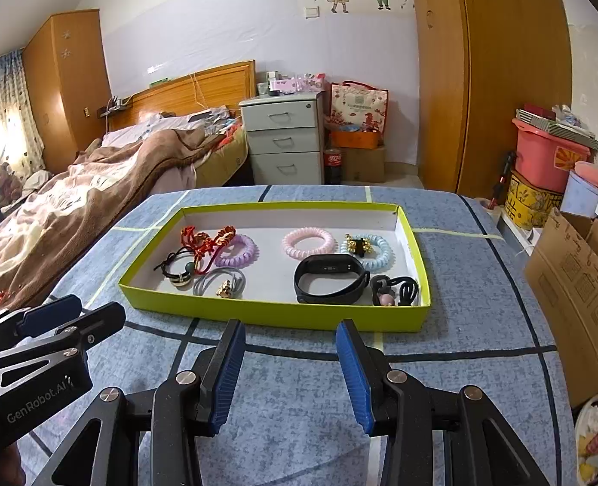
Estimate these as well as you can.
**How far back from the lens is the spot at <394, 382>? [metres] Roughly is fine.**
Depth: 0.07 metres.

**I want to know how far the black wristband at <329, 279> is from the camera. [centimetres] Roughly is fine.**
24 centimetres from the camera.

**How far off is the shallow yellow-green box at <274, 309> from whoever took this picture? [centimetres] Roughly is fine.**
Depth: 19 centimetres.

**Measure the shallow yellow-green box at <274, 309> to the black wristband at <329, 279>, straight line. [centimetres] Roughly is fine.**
Roughly 7 centimetres in a straight line.

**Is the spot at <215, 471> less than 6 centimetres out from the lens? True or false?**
False

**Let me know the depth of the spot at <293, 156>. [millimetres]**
Looks like 1350 millimetres.

